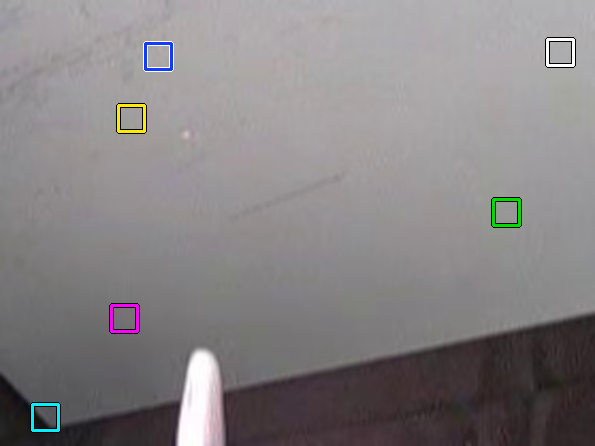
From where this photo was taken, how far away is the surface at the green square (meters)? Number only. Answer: 0.73
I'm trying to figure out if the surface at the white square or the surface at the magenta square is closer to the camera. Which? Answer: surface at the white square
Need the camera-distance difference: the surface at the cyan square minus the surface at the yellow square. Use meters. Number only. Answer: 0.30
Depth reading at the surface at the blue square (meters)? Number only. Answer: 0.70
